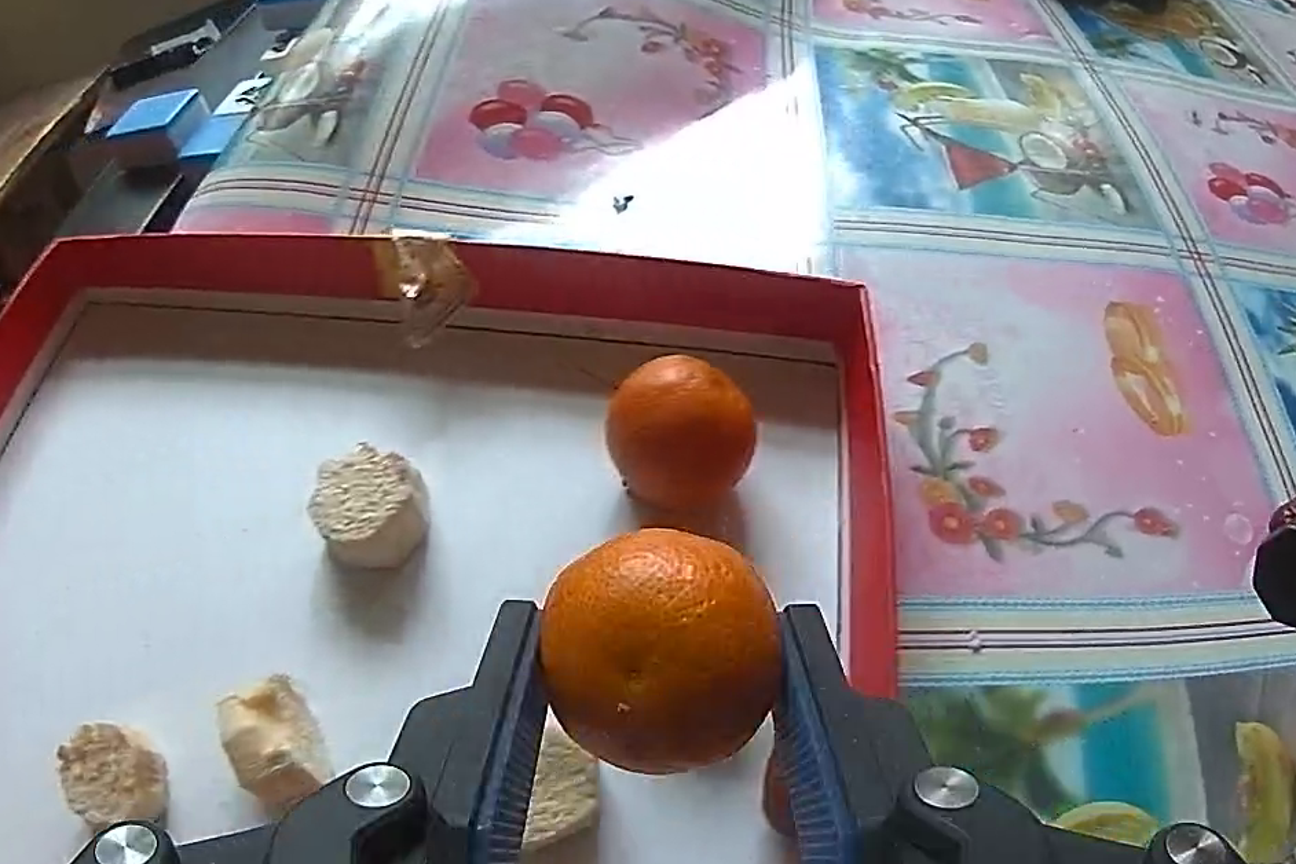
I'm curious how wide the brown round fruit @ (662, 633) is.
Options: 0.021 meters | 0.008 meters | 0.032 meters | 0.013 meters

0.032 meters

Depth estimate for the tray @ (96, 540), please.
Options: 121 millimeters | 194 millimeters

194 millimeters

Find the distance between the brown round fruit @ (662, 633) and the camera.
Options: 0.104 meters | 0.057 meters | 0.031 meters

0.104 meters

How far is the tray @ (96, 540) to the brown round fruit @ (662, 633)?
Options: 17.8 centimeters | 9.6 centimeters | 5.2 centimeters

17.8 centimeters

